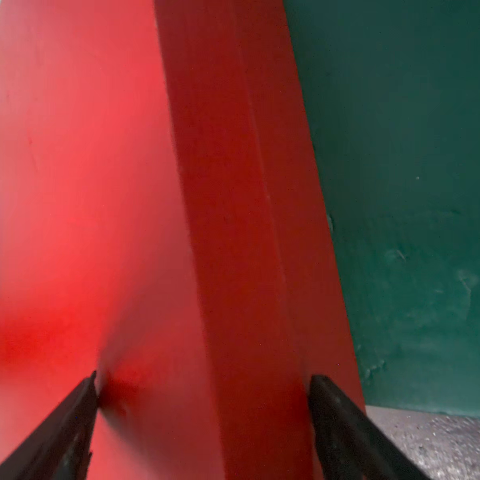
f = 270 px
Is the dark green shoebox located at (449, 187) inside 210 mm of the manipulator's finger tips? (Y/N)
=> Y
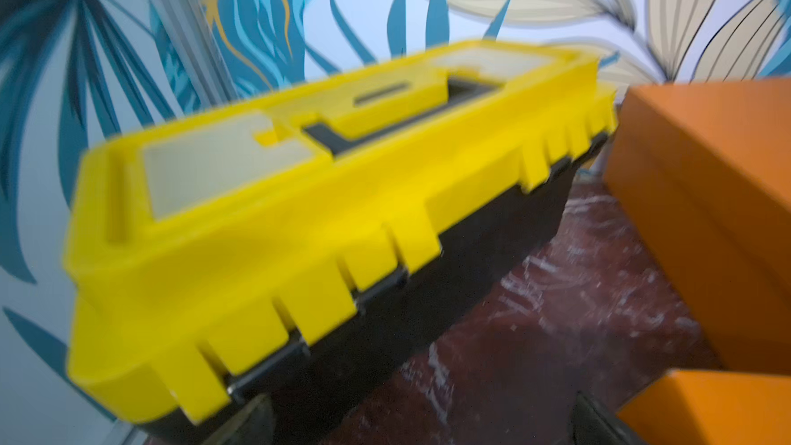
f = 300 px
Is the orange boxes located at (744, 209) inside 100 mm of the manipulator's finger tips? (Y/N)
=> N
